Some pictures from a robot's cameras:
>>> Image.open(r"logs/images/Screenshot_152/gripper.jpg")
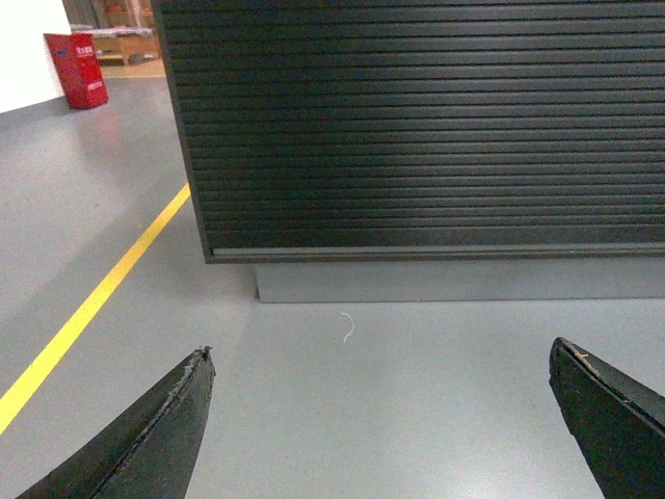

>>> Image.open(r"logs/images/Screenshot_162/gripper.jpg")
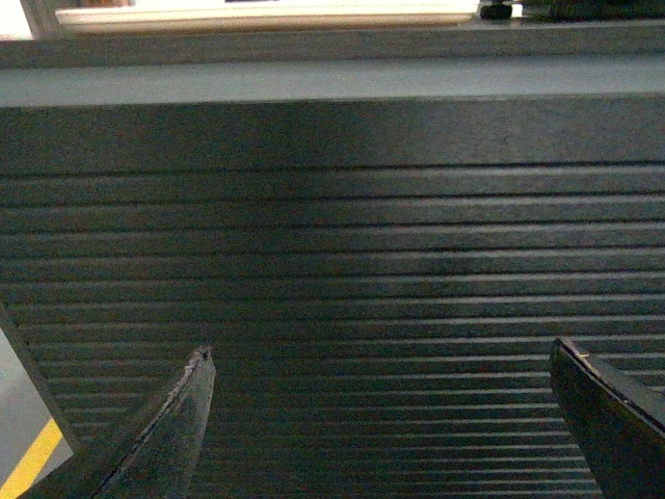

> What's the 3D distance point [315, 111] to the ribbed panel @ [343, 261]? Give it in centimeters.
11.3 cm
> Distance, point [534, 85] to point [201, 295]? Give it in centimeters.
28.7 cm
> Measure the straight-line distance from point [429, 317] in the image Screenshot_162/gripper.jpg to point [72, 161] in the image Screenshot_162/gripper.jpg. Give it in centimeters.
29.0 cm
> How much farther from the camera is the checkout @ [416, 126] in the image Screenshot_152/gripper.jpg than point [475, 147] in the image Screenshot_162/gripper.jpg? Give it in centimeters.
48.6 cm
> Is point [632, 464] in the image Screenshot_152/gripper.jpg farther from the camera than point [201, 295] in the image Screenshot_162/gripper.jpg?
no
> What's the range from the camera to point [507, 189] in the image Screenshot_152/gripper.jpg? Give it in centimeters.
82.1 cm
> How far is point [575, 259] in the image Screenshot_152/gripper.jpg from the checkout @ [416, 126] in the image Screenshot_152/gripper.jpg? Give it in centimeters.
50.5 cm
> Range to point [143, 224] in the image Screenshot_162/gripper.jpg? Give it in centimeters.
31.3 cm
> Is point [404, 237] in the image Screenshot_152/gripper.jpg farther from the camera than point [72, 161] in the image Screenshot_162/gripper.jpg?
yes
